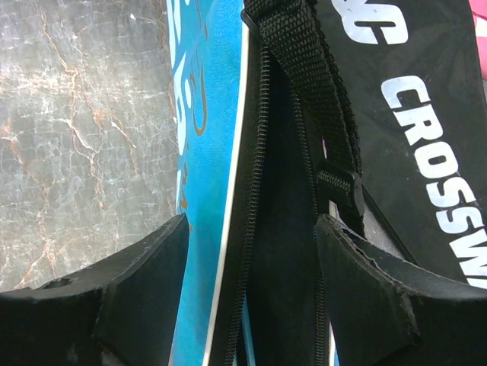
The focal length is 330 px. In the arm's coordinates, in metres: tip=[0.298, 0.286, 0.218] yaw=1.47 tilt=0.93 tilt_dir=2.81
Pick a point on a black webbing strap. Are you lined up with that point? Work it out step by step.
Black webbing strap: at (283, 19)
Spot straight below the gripper: (196, 202)
Error right in the picture: about -0.003 m
Error up in the picture: about 0.071 m
Picture right, in the arm's axes = (cos(yaw), sin(yaw)) = (cos(1.47), sin(1.47)) = (0.101, 0.995)
Picture up, in the arm's axes = (-sin(yaw), cos(yaw)) = (-0.995, 0.101)
Move = error right * picture right + error up * picture up = -0.003 * (0.101, 0.995) + 0.071 * (-0.995, 0.101) = (-0.071, 0.004) m
New position = tip + move = (0.298, 0.286) + (-0.071, 0.004) = (0.227, 0.290) m
Distance to move = sqrt((-0.071)^2 + 0.004^2) = 0.071 m
Lined up (within 0.02 m)? 0.071 >= 0.02, so no
